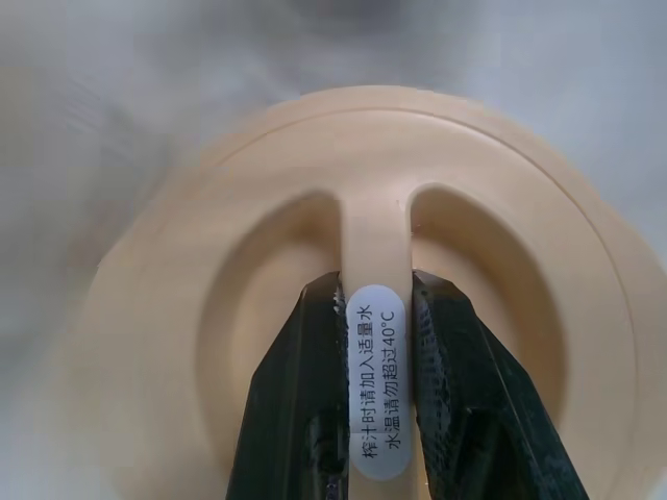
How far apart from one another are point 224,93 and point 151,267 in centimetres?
8.2

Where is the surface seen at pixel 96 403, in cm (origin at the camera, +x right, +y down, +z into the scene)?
(-5.2, 3.4, 9.3)

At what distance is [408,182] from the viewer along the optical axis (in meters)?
0.098

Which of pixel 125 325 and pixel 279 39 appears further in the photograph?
pixel 279 39

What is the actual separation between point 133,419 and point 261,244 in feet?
0.162

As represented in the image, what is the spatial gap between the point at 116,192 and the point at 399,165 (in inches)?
4.14

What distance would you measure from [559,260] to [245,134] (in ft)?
0.270

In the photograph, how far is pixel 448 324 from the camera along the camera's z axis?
7.2cm

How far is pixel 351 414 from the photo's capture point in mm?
81

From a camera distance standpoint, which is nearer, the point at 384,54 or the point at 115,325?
the point at 115,325

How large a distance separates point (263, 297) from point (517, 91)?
105 mm

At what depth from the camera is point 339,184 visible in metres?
0.098

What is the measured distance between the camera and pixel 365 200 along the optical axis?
0.096 meters

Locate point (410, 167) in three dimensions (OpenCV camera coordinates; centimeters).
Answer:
(2.0, -2.1, 9.9)

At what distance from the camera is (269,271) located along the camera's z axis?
0.111 meters

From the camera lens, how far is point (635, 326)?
9.1cm

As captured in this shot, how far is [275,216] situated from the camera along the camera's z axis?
0.101 metres

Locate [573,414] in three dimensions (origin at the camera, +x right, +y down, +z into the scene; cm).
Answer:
(5.4, 3.5, 8.9)

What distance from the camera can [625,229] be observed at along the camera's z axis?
97 millimetres

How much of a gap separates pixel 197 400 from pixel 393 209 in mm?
62
